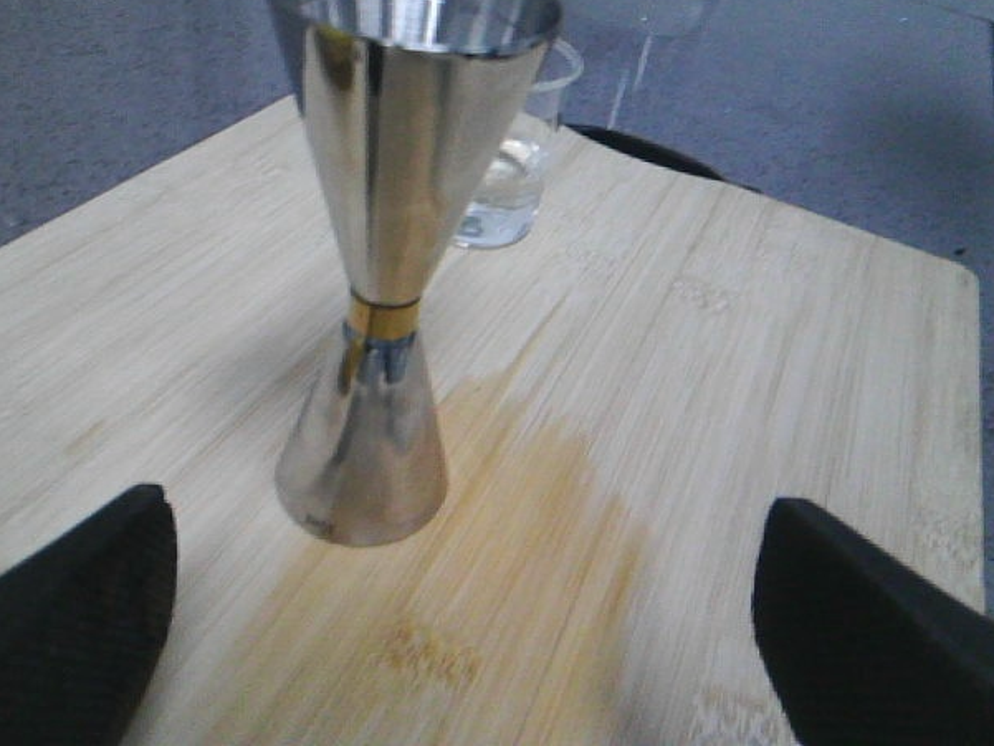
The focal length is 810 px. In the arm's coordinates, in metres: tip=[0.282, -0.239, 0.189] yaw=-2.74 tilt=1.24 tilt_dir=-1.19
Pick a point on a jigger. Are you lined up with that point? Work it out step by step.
Jigger: pixel (412, 50)
Going straight down, the gripper lands at: (433, 732)
Offset right in the picture: about -0.015 m
Offset up in the picture: about 0.039 m
Picture right, in the arm's axes = (cos(yaw), sin(yaw)) = (cos(-2.74), sin(-2.74)) = (-0.920, -0.391)
Picture up, in the arm's axes = (-sin(yaw), cos(yaw)) = (0.391, -0.920)
Move = offset right * picture right + offset up * picture up = -0.015 * (-0.920, -0.391) + 0.039 * (0.391, -0.920) = (0.029, -0.030) m
New position = tip + move = (0.282, -0.239) + (0.029, -0.030) = (0.311, -0.269) m
Distance to move = sqrt(0.029^2 + (-0.030)^2) = 0.042 m
Lined up (within 0.02 m)? 0.042 >= 0.02, so no
